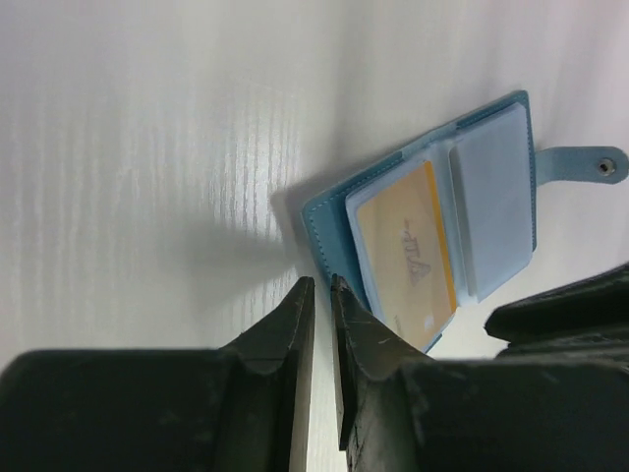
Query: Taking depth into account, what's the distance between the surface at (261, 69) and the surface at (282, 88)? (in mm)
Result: It comes to 10 mm.
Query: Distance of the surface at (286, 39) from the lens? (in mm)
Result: 137 mm from the camera.
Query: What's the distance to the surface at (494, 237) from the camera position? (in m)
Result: 0.210 m from the camera.
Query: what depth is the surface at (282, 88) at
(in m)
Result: It's about 0.140 m away.
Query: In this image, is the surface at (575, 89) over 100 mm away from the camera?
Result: Yes.
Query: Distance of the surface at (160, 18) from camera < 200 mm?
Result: Yes.
